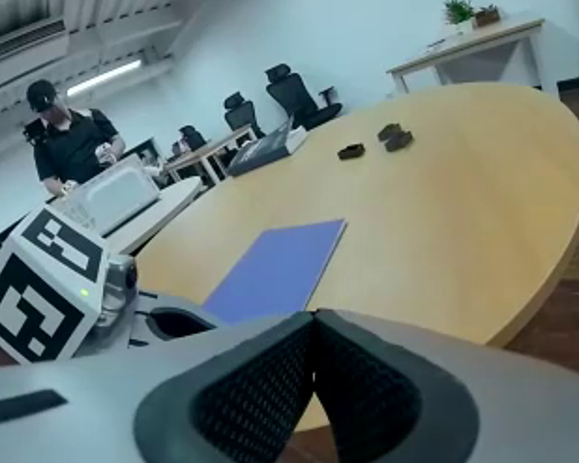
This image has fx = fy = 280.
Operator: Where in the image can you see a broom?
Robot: can't see any broom
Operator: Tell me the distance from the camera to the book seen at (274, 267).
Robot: 14.4 inches
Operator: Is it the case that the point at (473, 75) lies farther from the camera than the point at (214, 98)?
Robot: no
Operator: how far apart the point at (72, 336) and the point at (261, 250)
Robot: 11.7 inches
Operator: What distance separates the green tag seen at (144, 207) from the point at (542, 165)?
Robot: not in view
